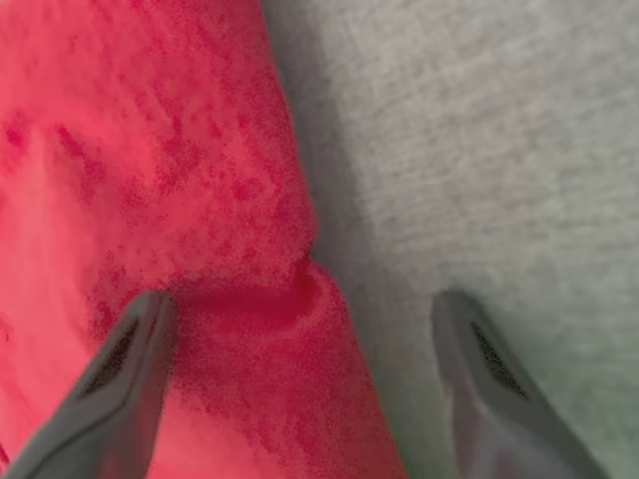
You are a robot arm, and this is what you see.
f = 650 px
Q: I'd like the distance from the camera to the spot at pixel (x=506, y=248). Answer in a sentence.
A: The camera is 9 cm from the spot at pixel (x=506, y=248).
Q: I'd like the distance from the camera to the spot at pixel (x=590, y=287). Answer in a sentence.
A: The camera is 9 cm from the spot at pixel (x=590, y=287).
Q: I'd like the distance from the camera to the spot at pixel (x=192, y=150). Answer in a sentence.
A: The camera is 11 cm from the spot at pixel (x=192, y=150).
